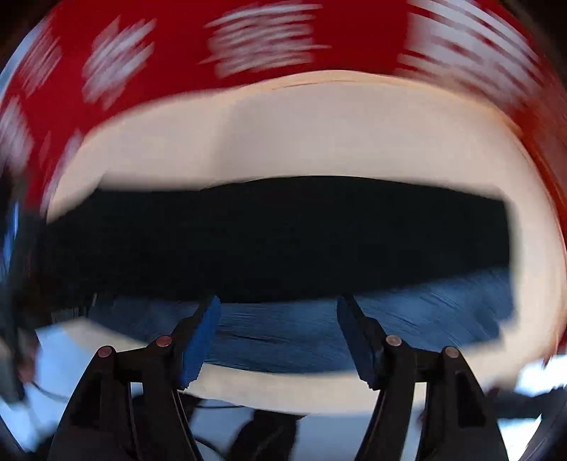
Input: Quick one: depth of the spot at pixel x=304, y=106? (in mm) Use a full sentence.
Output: The range from the camera to the spot at pixel x=304, y=106 is 299 millimeters.
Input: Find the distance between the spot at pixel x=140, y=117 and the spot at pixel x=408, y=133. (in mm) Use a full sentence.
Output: The spot at pixel x=140, y=117 and the spot at pixel x=408, y=133 sit about 540 millimeters from each other.
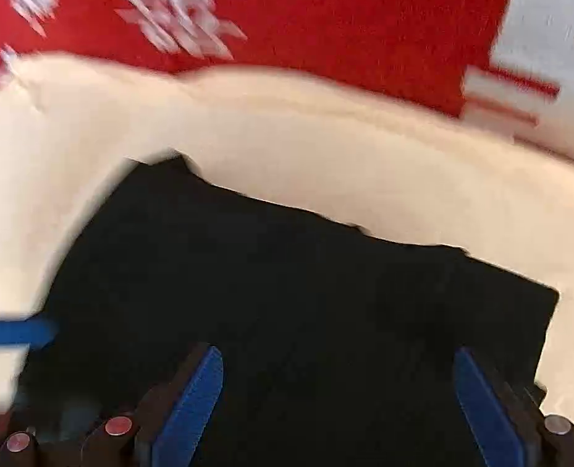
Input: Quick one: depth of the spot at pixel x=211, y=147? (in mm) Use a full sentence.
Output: The range from the camera to the spot at pixel x=211, y=147 is 272 millimeters.
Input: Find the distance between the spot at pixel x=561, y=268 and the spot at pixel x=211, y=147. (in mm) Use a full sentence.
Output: The spot at pixel x=561, y=268 and the spot at pixel x=211, y=147 sit about 241 millimeters from each other.
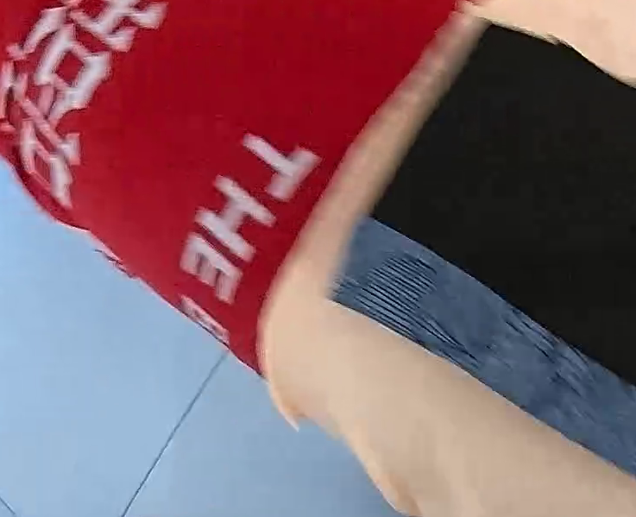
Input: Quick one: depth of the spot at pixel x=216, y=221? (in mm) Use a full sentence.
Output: The range from the camera to the spot at pixel x=216, y=221 is 323 millimeters.
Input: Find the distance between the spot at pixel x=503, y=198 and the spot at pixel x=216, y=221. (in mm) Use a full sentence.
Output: The spot at pixel x=503, y=198 and the spot at pixel x=216, y=221 sit about 167 millimeters from each other.
